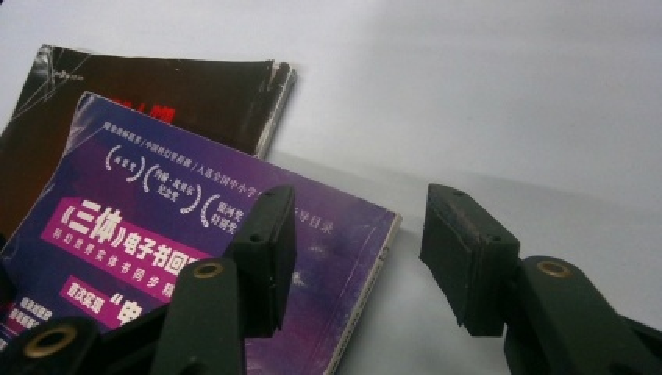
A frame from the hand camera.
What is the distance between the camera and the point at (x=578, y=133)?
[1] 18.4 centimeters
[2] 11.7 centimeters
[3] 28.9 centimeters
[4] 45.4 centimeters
[2] 11.7 centimeters
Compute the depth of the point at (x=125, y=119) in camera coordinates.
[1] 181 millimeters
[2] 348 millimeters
[1] 181 millimeters
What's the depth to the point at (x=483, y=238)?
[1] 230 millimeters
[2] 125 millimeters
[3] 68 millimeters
[3] 68 millimeters
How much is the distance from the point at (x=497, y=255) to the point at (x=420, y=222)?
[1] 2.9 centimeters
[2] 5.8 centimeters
[2] 5.8 centimeters
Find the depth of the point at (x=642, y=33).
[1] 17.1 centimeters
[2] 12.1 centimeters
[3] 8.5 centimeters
[2] 12.1 centimeters
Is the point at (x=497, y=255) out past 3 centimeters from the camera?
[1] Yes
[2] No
[1] Yes
